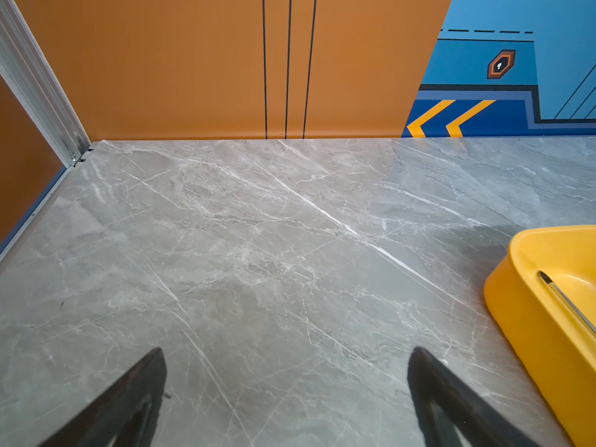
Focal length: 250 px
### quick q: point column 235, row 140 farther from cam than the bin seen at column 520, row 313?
yep

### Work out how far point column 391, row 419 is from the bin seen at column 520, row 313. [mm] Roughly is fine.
approx. 137 mm

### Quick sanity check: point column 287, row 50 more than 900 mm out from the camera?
nope

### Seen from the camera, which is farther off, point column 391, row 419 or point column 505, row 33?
point column 505, row 33

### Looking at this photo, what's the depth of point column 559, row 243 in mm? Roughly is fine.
approx. 261 mm

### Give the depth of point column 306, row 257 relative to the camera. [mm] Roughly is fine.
approx. 288 mm

